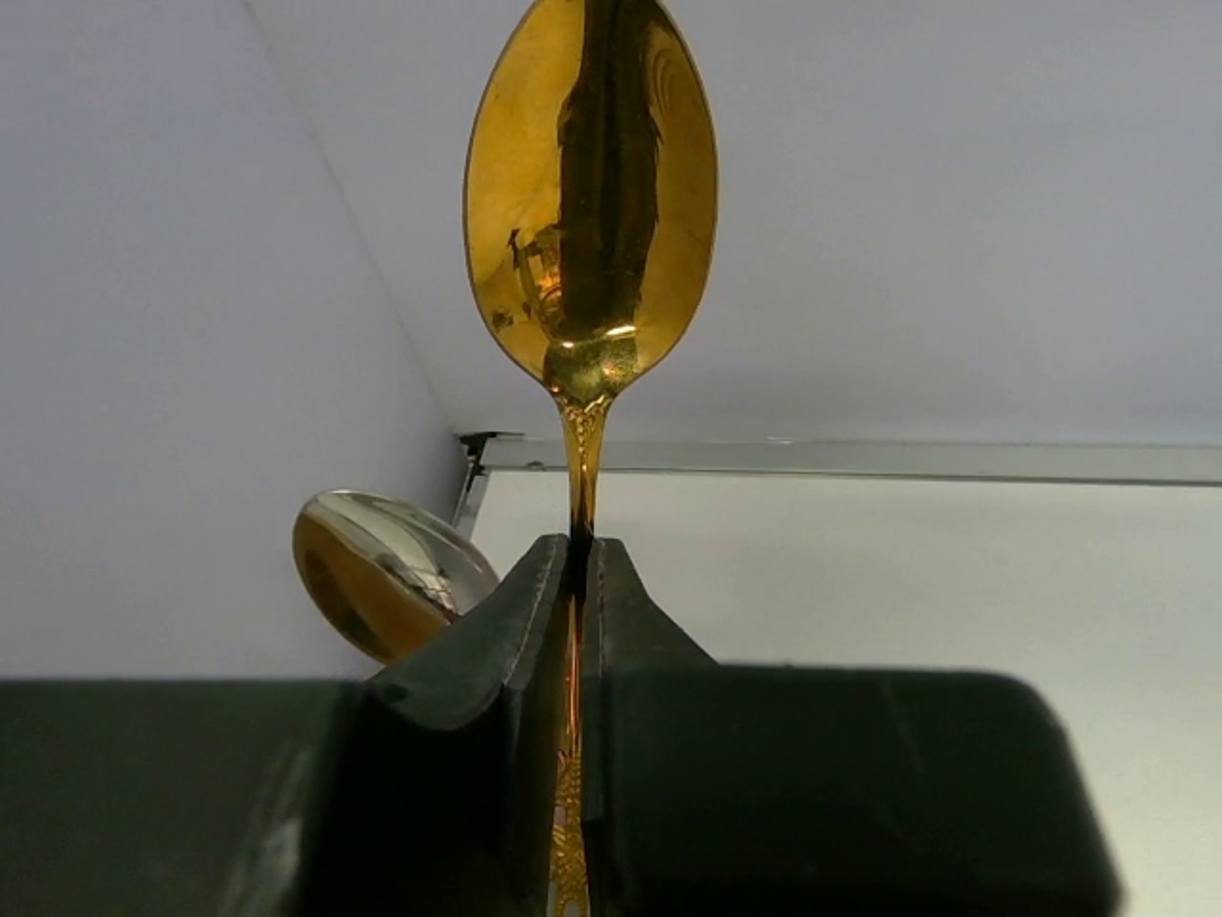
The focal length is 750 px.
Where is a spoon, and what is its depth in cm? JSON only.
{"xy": [388, 572], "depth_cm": 16.1}
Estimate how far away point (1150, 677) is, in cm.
29.4
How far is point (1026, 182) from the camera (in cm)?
28.7
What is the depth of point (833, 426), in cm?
40.0
